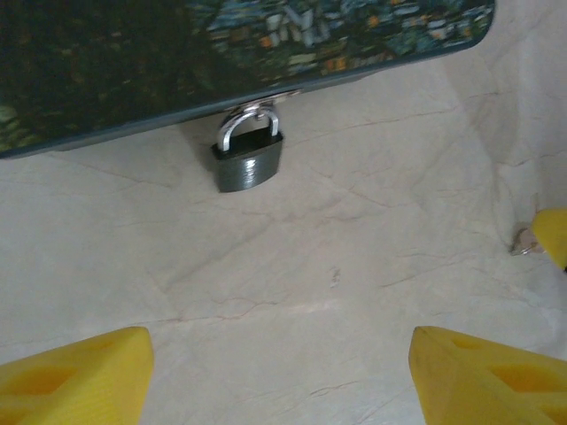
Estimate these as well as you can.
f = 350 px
[request] Does the right half of the photo contain less or more of the starry-print box located at (178,52) than the left half?
[reply] Less.
[request] Which way should the camera turn, right or left, for the starry-print box located at (178,52) to leave the frame before whatever is at the centre of the current view does?
[reply] Right.
